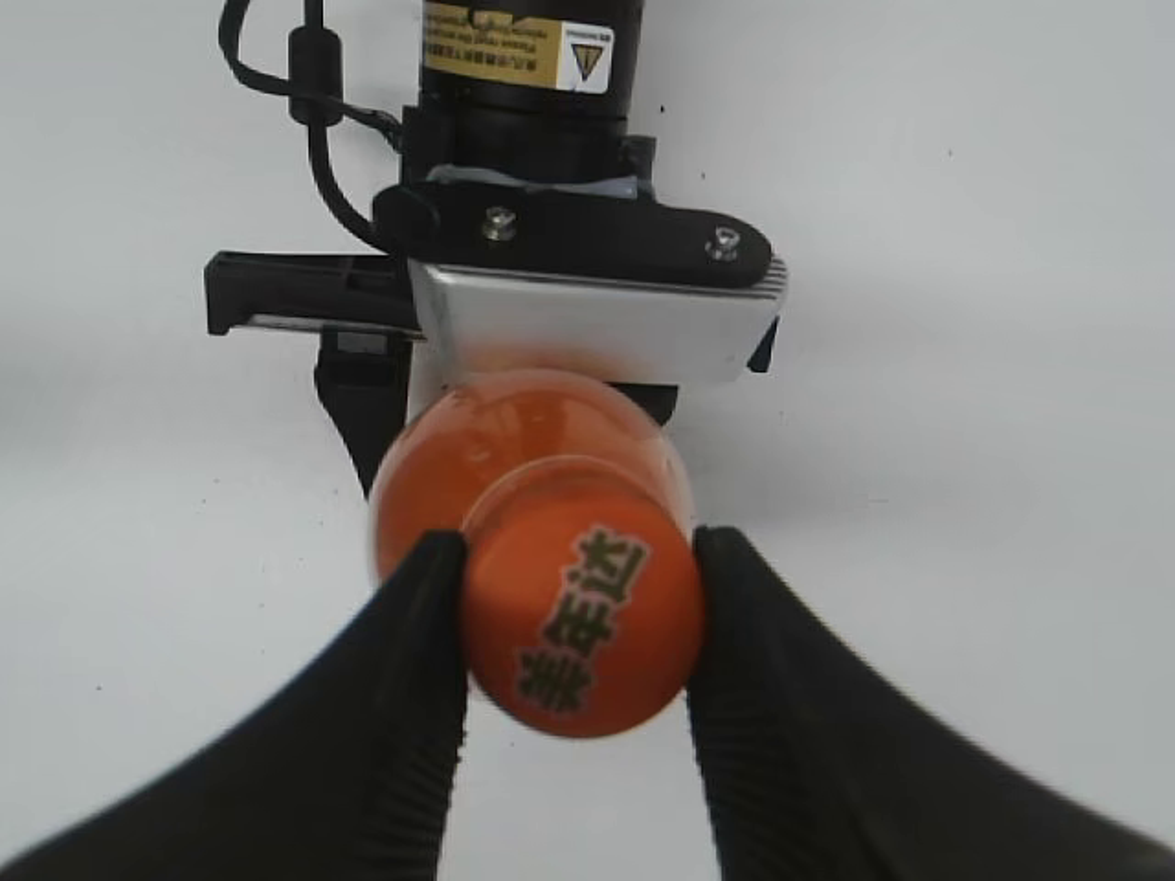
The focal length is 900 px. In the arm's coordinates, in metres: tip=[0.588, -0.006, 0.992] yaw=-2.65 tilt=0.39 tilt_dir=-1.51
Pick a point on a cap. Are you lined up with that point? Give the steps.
Cap: pixel (582, 626)
Spot straight below the gripper: (583, 596)
Error right in the picture ≈ -0.004 m
Error up in the picture ≈ 0.002 m
Picture right, in the arm's axes = (cos(yaw), sin(yaw)) = (cos(-2.65), sin(-2.65)) = (-0.882, -0.472)
Picture up, in the arm's axes = (-sin(yaw), cos(yaw)) = (0.472, -0.882)
Move = error right × picture right + error up × picture up = -0.004 × (-0.882, -0.472) + 0.002 × (0.472, -0.882) = (0.004, 0.000) m
Target = tip + move = (0.588, -0.006) + (0.004, 0.000) = (0.592, -0.006) m
Length of the move = √(0.004² + 0.000²) = 0.004 m
Lined up (within 0.02 m)? 0.004 < 0.02, so yes
